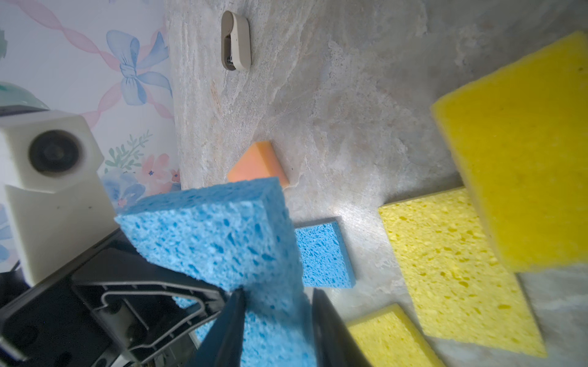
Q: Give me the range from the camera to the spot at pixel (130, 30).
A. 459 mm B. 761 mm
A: A
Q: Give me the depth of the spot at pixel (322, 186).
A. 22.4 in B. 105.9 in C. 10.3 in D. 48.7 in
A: C
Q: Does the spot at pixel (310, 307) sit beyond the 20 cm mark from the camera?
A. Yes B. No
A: B
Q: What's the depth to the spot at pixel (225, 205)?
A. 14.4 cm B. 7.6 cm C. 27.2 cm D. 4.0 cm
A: B
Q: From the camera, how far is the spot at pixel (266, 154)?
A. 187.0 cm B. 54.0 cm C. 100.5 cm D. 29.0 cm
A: D
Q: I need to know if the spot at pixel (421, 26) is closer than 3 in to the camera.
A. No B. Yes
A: A
